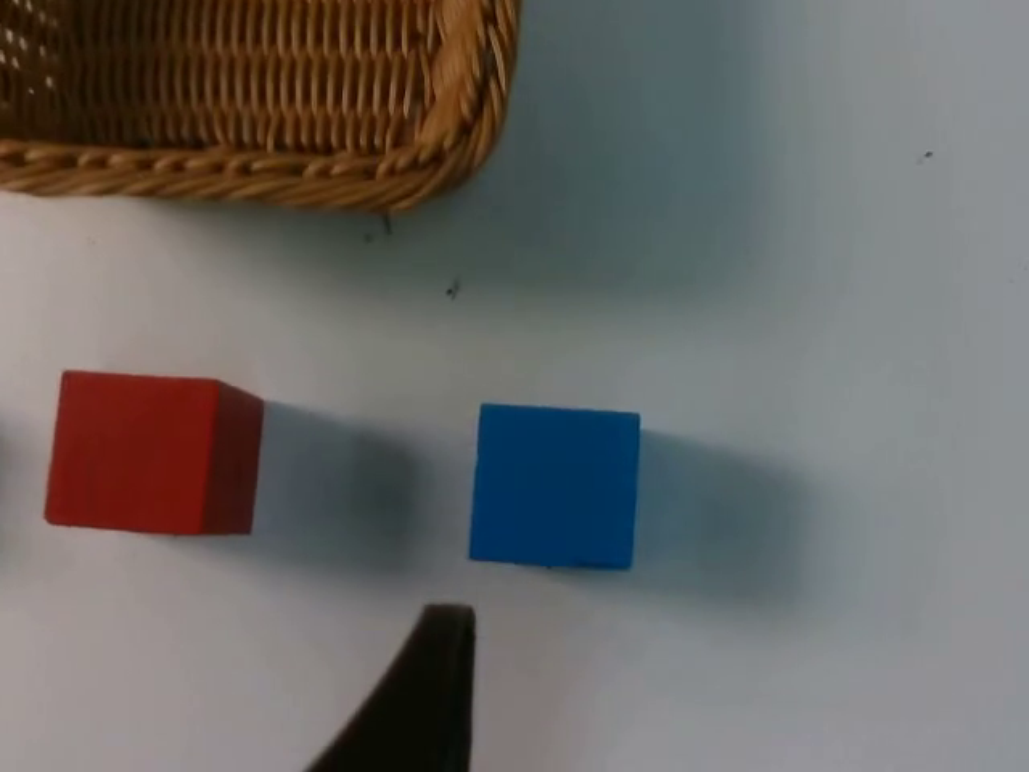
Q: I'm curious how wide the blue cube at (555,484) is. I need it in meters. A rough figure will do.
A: The blue cube at (555,484): about 0.05 meters.
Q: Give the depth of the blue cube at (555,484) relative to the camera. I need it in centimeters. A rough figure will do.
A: 30 centimeters from the camera.
